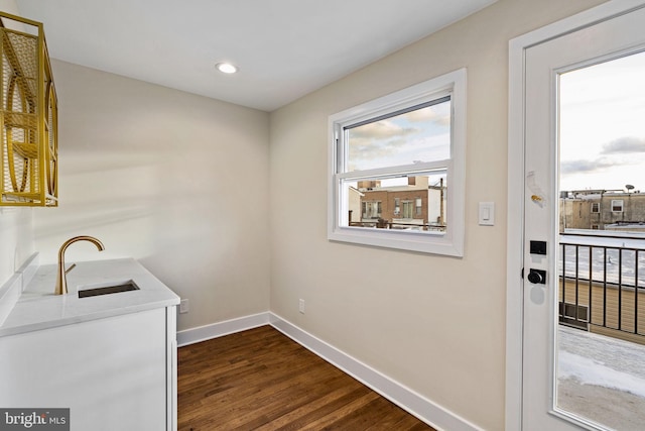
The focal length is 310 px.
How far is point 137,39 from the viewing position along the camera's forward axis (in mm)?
2020

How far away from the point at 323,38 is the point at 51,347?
210 centimetres

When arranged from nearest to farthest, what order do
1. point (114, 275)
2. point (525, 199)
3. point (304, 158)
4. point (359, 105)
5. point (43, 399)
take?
1. point (43, 399)
2. point (525, 199)
3. point (114, 275)
4. point (359, 105)
5. point (304, 158)

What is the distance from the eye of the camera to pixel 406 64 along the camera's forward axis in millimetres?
2027

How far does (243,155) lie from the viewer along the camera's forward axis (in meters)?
3.26

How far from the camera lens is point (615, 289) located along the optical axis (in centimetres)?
130

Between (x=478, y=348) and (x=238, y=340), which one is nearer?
(x=478, y=348)

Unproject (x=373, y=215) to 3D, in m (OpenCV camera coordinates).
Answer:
(0.40, 0.00, 2.41)

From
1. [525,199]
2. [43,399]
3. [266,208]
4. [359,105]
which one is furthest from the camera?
[266,208]

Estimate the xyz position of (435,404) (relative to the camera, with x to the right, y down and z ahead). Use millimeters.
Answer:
(684, 1137, 1861)

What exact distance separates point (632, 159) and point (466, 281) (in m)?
0.88

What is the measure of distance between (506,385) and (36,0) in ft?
10.4

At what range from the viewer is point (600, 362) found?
1.33m

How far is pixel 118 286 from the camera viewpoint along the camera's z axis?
1.87 metres

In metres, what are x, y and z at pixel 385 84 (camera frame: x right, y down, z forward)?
(0.44, -0.92, 2.17)

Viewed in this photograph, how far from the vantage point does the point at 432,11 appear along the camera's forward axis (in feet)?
5.52

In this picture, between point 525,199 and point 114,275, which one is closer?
point 525,199

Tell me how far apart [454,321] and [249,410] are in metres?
1.41

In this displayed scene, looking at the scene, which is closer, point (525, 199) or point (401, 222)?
point (525, 199)

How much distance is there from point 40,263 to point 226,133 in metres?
1.83

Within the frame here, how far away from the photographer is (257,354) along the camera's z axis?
2.73m

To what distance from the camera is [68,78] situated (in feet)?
7.75

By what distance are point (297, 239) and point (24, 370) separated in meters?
2.12
